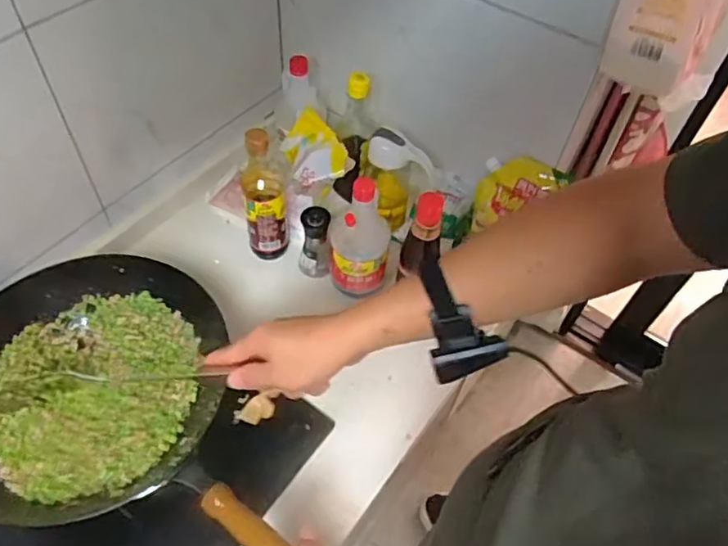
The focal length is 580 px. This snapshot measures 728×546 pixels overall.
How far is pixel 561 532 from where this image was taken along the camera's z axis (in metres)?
0.312

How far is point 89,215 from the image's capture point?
88.4 cm

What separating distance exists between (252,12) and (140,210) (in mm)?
376

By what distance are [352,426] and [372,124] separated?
0.505 metres

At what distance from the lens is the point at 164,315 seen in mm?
769

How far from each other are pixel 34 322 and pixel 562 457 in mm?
686

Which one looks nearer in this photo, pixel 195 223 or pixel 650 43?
pixel 650 43

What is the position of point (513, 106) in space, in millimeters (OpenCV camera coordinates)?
(224, -251, 863)

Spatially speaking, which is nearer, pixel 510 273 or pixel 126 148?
pixel 510 273

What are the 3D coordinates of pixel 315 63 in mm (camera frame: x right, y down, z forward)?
(-90, -387, 1054)

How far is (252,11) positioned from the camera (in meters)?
0.935

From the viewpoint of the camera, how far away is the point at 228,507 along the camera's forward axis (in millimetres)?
586

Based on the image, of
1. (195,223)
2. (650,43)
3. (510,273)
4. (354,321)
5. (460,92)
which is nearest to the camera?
(510,273)

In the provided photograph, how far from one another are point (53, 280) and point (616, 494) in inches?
27.96

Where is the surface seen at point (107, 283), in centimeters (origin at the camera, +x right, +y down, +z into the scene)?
(-34.9, 1.4, 79.2)

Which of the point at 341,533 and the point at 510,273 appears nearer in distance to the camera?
the point at 510,273

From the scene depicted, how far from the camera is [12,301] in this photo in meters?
0.742

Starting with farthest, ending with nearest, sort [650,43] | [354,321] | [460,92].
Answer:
[460,92] > [650,43] > [354,321]

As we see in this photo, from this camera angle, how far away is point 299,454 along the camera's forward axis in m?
0.795

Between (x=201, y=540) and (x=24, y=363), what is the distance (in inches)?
12.24

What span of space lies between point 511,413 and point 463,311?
1.388 metres

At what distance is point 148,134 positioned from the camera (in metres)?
0.907

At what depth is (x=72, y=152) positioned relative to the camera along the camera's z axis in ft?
2.655
